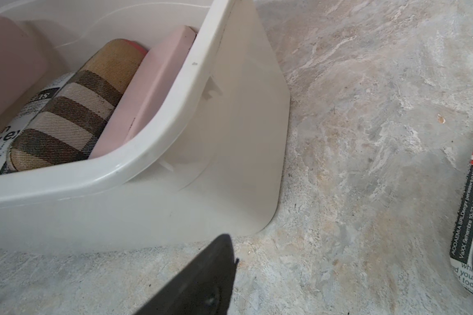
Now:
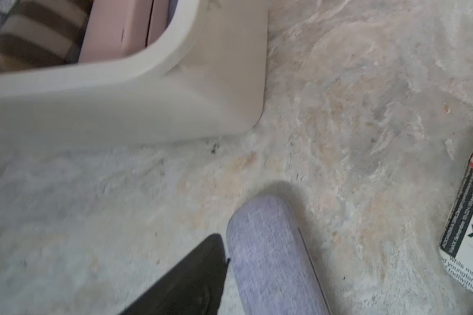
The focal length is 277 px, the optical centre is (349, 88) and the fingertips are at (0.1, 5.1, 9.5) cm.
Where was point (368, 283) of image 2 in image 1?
out of view
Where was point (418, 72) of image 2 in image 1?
[409, 91]
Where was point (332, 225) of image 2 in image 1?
[332, 253]
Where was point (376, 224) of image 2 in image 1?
[380, 246]
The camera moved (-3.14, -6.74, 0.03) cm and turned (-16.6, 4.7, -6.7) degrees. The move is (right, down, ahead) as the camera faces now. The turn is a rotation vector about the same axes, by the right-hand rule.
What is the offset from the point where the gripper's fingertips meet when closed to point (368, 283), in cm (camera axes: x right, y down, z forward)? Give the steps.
Match in image 1: out of view, so can't triangulate
Depth ≈ 25.1 cm
Right of the camera ≈ 1.7 cm
Down from the camera ≈ 16.4 cm
From the fingertips = (right, down, depth) - fingertips = (1.7, 16.4, 25.1) - (0.1, 5.1, 9.5) = (1.6, 11.3, 15.6) cm
Between the fingers? no
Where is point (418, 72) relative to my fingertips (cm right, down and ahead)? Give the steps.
Match in image 1: (409, 91)
Lens distortion: small
With the camera's turn undone = (409, 91) rotated by (16.6, -4.7, 6.7) degrees = (391, 15)
Parallax in y = 15 - 72 = -57 px
Pixels from centre = 15 - 88 = -73 px
Depth = (focal length × move down - pixels from centre × move ahead) / parallax = (277 × (-6.74) - (-73) × 0.03) / (-57) = (-1866.98 - (-2.19)) / (-57) = -1864.79 / (-57) = 32.7 cm
Right of the camera = (x - centre x) × depth / focal length = (418 - 349) × 32.7 / 277 = 8.1 cm
Down from the camera = (y - centre y) × depth / focal length = (72 - 88) × 32.7 / 277 = -1.9 cm
From the fingertips = (right, down, depth) - fingertips = (8.1, -1.9, 32.7) - (0.1, 5.1, 9.5) = (8.0, -7.0, 23.2) cm
Between the fingers? no
